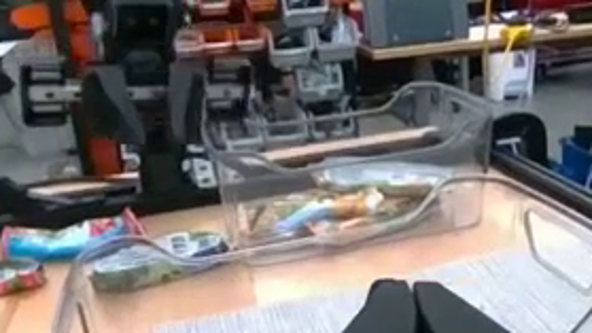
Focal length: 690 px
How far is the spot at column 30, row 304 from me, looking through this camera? ~55.7 cm.
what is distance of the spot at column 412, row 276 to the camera ~52.4 cm.
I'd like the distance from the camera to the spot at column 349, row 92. ~236.0 cm.
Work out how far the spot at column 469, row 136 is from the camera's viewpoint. ~63.0 cm.
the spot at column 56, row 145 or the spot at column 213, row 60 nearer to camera The spot at column 213, row 60.
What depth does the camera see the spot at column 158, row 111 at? ~58.2 cm.
